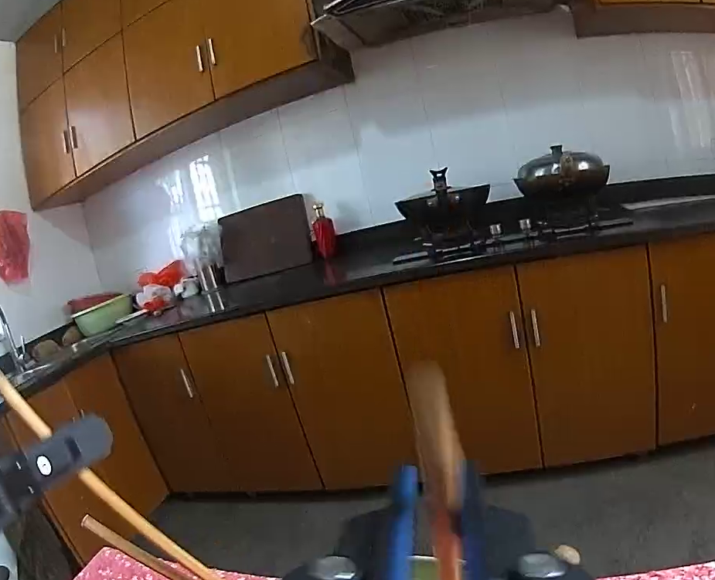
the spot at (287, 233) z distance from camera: 1.95 m
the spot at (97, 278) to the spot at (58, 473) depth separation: 2.23 m
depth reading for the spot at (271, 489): 1.66 m
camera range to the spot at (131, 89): 1.68 m
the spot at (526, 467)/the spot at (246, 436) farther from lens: the spot at (246, 436)
